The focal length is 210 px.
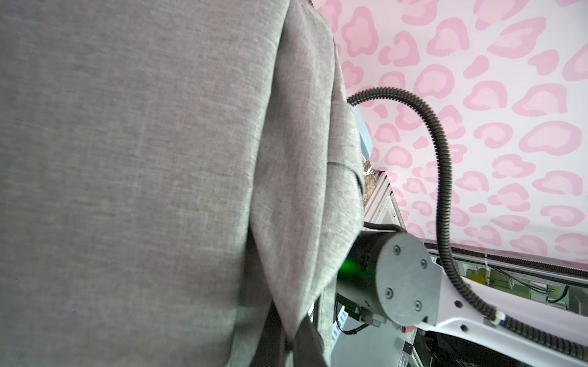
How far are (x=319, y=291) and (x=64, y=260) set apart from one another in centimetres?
8.2

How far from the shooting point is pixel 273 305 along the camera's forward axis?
80mm

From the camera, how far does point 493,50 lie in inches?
14.26

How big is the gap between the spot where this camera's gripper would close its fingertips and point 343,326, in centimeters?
48.3

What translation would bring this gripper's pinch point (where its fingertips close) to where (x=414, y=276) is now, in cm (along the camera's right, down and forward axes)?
(9.1, 1.2, 5.1)

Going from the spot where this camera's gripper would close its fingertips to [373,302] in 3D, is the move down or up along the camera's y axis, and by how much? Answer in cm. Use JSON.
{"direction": "down", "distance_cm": 2.5}

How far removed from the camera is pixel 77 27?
0.240ft

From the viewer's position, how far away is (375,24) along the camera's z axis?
440 mm

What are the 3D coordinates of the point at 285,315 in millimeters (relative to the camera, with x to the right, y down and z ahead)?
(-1, 42, 69)

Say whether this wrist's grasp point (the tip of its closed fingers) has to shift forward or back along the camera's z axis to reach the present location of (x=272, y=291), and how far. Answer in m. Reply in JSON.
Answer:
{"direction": "back", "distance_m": 0.022}

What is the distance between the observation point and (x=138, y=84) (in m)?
0.073

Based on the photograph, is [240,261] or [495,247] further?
[495,247]

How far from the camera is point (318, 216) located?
7.8 cm

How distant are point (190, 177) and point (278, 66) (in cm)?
6.2

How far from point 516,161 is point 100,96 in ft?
2.165

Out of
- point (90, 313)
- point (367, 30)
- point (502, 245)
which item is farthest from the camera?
point (502, 245)

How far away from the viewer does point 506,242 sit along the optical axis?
1.788 ft

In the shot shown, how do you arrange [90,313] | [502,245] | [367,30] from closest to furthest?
[90,313] < [367,30] < [502,245]

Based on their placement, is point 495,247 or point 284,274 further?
point 495,247

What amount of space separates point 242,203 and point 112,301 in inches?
1.94

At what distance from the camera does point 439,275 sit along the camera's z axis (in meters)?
0.155

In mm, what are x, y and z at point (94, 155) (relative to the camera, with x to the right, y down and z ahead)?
(-63, -9, 67)

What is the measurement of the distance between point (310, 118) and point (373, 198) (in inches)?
21.76

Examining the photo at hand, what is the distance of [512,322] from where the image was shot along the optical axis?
17.1 centimetres

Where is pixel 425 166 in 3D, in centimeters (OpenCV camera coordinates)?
(37.5, -4.2, 55.9)

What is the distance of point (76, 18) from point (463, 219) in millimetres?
784

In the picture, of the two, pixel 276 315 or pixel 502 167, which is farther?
pixel 502 167
